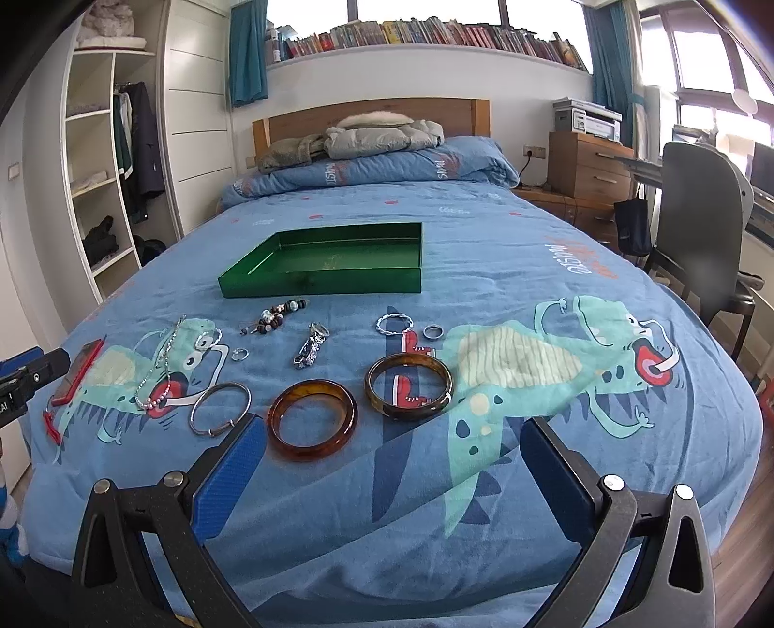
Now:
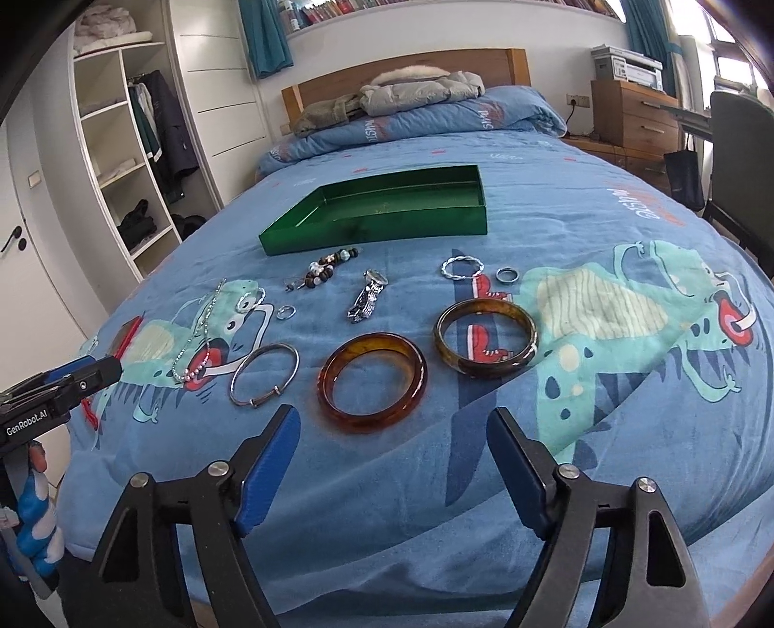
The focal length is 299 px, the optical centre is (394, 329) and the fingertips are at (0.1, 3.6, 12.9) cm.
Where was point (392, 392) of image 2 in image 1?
[328, 429]
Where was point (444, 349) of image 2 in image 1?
[372, 396]
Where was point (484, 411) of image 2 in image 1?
[402, 446]
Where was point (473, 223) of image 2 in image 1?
[409, 282]
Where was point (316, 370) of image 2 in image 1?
[265, 408]
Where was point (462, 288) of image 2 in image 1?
[393, 343]
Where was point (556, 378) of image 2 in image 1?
[466, 421]
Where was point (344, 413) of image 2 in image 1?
[288, 444]
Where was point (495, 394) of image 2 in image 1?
[412, 433]
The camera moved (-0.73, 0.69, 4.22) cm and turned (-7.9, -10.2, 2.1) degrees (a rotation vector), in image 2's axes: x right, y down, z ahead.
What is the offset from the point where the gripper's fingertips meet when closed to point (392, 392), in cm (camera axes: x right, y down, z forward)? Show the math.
Same point in image 1: (328, 429)
Lens distortion: small
Without the rotation = (328, 429) rotated by (7.9, 10.2, -2.1) degrees = (386, 384)
Shift in y = 384 - 392 = -8 px, too small to triangulate
Depth ≈ 19.2 cm
Right of the camera = (x - centre x) × depth / focal length = (392 - 394) × 19.2 / 299 = -0.1 cm
Down from the camera = (y - centre y) × depth / focal length = (392 - 329) × 19.2 / 299 = 4.0 cm
Offset = (right, down, depth) - fingertips = (-0.1, 4.0, 19.2) - (0.1, 3.6, 12.9) = (-0.2, 0.4, 6.3) cm
If I closed now, would that point be between the fingertips? no
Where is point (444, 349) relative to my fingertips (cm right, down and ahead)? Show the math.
Same point in image 1: (372, 396)
Lens distortion: too large to triangulate
Depth ≈ 19.4 cm
Right of the camera = (x - centre x) × depth / focal length = (444 - 394) × 19.4 / 299 = 3.2 cm
Down from the camera = (y - centre y) × depth / focal length = (349 - 329) × 19.4 / 299 = 1.3 cm
Offset = (right, down, depth) - fingertips = (3.2, 1.3, 19.4) - (0.1, 3.6, 12.9) = (3.1, -2.3, 6.5) cm
If I closed now, would that point be between the fingertips? no
